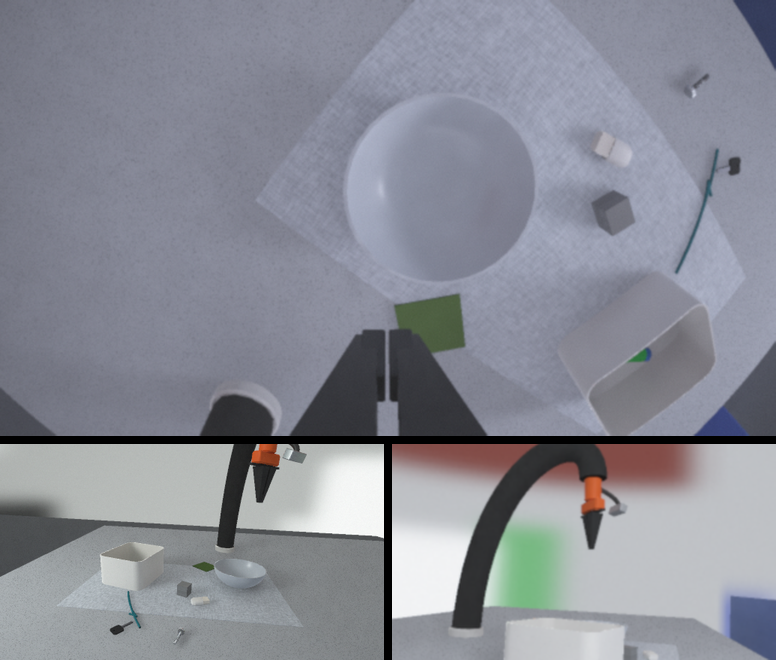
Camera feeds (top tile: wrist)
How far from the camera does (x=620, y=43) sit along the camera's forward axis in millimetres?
324

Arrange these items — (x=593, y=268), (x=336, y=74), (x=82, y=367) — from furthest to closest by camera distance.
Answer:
1. (x=82, y=367)
2. (x=593, y=268)
3. (x=336, y=74)

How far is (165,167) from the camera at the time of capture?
1.155ft

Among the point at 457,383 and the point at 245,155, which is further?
the point at 457,383

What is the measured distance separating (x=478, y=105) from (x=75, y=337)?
568 mm

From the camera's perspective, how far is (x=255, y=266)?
0.386 meters

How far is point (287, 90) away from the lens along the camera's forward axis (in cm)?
33.5

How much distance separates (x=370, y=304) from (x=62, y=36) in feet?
1.479

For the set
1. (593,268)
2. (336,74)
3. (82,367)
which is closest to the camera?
(336,74)

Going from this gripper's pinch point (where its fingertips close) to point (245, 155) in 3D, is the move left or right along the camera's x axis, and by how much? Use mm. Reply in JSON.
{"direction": "left", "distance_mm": 131}

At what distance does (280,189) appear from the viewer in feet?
1.186

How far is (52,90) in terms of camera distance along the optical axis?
319 mm

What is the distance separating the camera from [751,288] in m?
0.420

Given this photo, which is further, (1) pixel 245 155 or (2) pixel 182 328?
(2) pixel 182 328

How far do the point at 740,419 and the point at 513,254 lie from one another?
8.261 feet

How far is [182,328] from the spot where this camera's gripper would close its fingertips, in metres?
0.378

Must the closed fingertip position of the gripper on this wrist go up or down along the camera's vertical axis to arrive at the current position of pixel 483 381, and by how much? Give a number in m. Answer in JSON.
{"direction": "down", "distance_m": 0.154}

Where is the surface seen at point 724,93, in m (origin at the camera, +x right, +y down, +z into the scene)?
(0.393, -0.145, 0.337)

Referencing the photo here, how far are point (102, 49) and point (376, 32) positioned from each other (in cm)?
28.2

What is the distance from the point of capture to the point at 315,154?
0.353 metres

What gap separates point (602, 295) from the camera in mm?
406

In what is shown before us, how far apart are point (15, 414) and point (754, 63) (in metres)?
3.069

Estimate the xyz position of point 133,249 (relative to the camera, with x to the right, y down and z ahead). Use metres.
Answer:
(-0.278, 0.035, 0.378)

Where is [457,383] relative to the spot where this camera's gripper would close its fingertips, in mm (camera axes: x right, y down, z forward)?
(82, 153, 311)

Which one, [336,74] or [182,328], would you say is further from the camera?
[182,328]

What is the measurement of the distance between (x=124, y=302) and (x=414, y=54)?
42.0cm

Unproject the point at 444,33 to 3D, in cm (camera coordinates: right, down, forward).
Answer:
(4.9, -16.1, 32.2)
